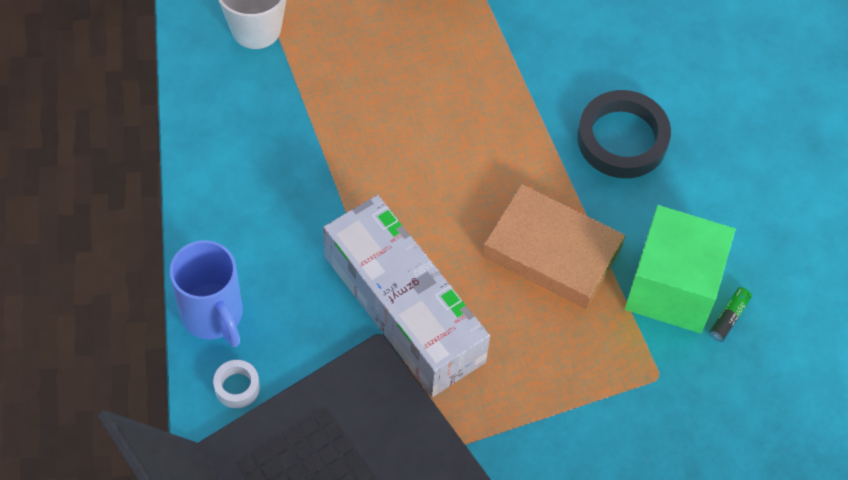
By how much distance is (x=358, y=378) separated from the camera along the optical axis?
1.713 metres

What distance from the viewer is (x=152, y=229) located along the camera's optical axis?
9.213 ft

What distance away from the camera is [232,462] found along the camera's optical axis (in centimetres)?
166.5

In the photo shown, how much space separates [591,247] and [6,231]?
1368mm

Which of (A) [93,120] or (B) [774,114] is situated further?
(A) [93,120]

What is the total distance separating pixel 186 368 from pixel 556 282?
16.09 inches

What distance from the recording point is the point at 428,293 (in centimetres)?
169.5

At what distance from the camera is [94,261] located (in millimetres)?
2776

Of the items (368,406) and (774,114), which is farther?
(774,114)

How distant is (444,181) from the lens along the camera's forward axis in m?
1.842

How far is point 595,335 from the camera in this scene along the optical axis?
1757 millimetres

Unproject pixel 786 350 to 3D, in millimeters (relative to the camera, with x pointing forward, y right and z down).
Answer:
(1756, 394, 120)

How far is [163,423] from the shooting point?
264.0 centimetres

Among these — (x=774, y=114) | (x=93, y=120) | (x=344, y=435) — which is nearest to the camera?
(x=344, y=435)

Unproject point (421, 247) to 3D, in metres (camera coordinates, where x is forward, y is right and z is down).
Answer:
(1.801, -0.003, 0.008)

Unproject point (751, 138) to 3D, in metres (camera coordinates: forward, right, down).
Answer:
(1.883, 0.381, -0.118)

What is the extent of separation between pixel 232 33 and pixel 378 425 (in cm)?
52.4

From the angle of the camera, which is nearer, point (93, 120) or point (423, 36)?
point (423, 36)

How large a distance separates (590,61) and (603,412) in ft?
1.472

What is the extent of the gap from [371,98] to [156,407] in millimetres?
957

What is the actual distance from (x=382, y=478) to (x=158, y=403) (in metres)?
1.070

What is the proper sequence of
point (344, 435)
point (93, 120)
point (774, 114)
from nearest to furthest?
point (344, 435) < point (774, 114) < point (93, 120)

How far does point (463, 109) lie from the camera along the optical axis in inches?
74.34
